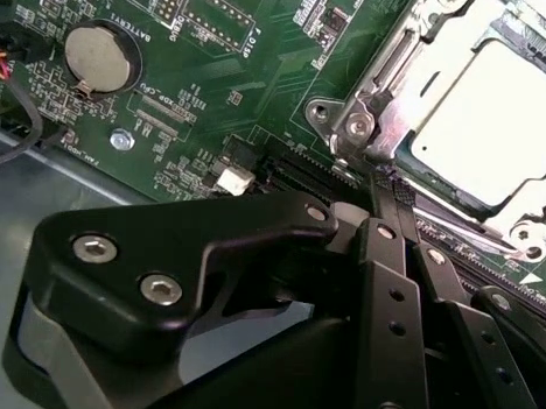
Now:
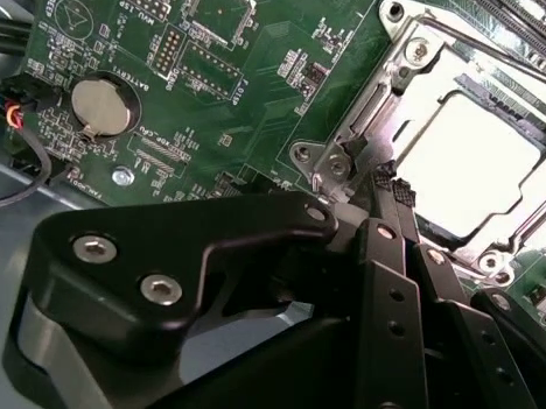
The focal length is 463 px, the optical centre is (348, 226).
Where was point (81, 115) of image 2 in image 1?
[75, 69]
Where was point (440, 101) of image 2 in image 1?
[474, 50]
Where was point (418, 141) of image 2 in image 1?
[448, 96]
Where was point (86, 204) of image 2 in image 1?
[82, 172]
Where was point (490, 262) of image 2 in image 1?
[522, 235]
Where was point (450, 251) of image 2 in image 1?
[480, 222]
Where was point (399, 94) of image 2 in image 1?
[428, 43]
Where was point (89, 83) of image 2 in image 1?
[84, 30]
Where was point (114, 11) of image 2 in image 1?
out of view
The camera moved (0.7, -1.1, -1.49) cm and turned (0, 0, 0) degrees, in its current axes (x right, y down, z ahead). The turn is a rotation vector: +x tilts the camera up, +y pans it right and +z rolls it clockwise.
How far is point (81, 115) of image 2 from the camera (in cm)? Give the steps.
Same point in image 1: (75, 69)
Lens distortion: small
Without the rotation = (75, 69) rotated by (0, 0, 0) degrees = (75, 69)
Shift in y = 69 - 115 = -46 px
Pixels from centre = 69 - 226 = -157 px
Depth = (focal length · move down - pixels from centre · move ahead) / shift = (463 · (-1.1) - (-157) · (-1.49)) / (-46) = (-509.3 - 233.93) / (-46) = -743.23 / (-46) = 16.2 cm
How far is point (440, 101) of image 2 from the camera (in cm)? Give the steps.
Same point in image 1: (474, 50)
Lens distortion: small
Without the rotation = (474, 50) rotated by (0, 0, 0) degrees = (474, 50)
Shift in y = 50 - 101 = -51 px
Pixels from centre = 50 - 226 = -176 px
Depth = (focal length · move down - pixels from centre · move ahead) / shift = (463 · (-1.1) - (-176) · (-1.49)) / (-51) = (-509.3 - 262.24) / (-51) = -771.54 / (-51) = 15.1 cm
